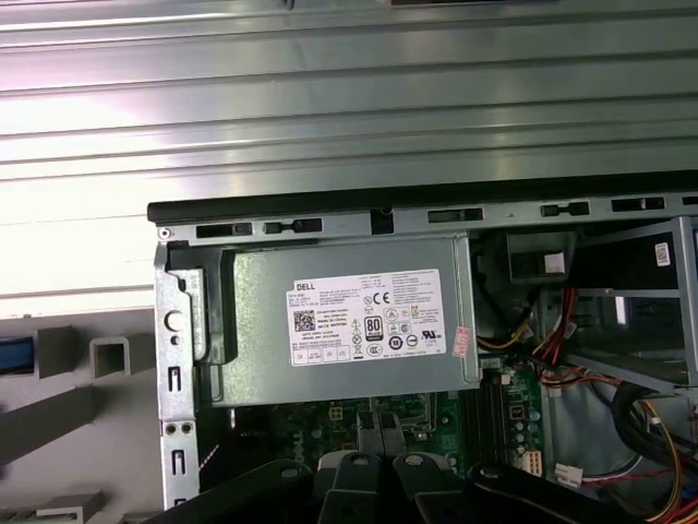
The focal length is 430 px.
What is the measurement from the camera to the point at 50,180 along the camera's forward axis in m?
0.375

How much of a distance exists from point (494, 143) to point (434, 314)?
0.231 metres

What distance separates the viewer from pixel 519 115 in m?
0.385

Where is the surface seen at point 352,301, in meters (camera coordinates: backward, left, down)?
(-0.216, -0.002, 0.017)

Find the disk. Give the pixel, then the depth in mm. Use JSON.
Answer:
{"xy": [12, 355], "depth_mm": 308}

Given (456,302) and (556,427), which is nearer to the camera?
(456,302)

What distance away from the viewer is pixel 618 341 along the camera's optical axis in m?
0.354

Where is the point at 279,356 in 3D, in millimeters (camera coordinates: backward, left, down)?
(-214, 34, 44)

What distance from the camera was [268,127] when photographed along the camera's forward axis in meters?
0.380

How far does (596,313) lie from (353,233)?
10.44 inches

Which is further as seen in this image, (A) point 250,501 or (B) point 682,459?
(B) point 682,459

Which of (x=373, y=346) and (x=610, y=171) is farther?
(x=610, y=171)

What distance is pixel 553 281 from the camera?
0.221 metres

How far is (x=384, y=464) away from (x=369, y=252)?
0.119 m

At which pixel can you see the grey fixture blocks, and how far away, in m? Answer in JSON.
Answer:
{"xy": [108, 350], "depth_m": 0.335}

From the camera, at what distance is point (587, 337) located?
1.168ft

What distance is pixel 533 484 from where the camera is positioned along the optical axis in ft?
0.323

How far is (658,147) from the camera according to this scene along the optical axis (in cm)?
38.6

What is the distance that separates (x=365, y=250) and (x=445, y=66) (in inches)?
9.97
